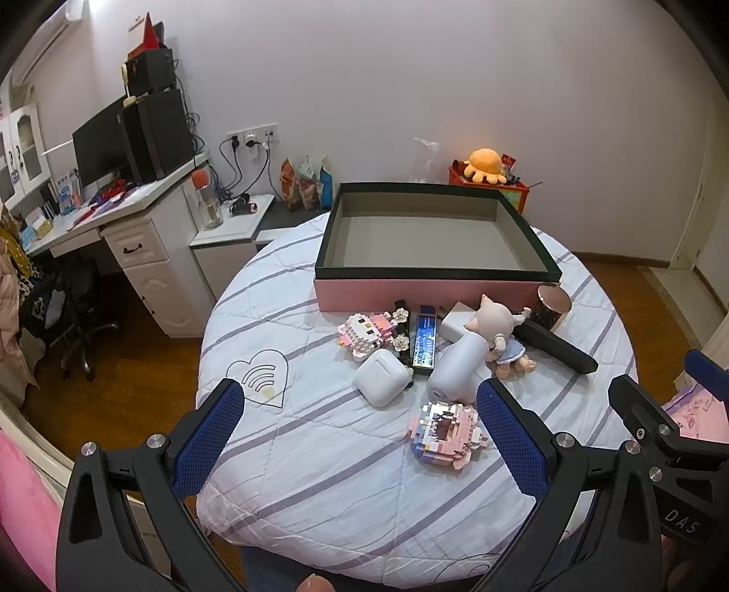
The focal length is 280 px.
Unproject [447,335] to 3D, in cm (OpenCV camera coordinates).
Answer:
(9.4, 3.7, 28.0)

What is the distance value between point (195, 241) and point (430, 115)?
1148 millimetres

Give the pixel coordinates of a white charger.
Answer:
(457,322)

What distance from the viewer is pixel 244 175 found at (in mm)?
1188

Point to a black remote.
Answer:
(558, 344)

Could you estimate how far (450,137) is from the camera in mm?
1066

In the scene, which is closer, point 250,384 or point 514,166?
point 250,384

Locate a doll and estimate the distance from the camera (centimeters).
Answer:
[501, 337], 22.5 centimeters

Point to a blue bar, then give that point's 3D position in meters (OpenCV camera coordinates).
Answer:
[425, 339], at (0.067, 0.039, 0.269)

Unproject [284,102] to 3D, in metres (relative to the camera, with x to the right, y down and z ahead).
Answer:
(-0.319, -0.858, 0.967)

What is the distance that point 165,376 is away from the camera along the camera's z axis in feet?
3.53

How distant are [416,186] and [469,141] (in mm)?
929

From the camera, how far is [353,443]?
208 mm

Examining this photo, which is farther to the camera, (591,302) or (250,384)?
(591,302)

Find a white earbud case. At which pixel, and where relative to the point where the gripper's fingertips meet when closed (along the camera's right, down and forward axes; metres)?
(382,377), offset (0.021, 0.031, 0.100)

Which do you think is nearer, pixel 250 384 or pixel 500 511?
pixel 500 511

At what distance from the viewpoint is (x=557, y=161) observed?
3.522 feet

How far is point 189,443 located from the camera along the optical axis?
65 millimetres

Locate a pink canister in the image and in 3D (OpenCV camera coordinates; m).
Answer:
(552, 304), at (0.205, 0.005, 0.243)

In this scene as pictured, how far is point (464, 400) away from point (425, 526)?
10.9 cm

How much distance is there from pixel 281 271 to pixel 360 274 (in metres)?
0.14

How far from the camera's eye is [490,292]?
285 mm

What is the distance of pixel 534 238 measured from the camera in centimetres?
32.0
